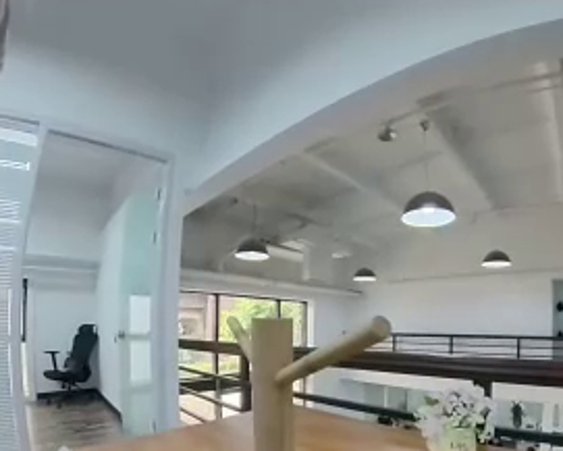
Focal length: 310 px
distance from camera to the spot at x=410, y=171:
17.2 ft
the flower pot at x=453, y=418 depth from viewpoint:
1.8 ft
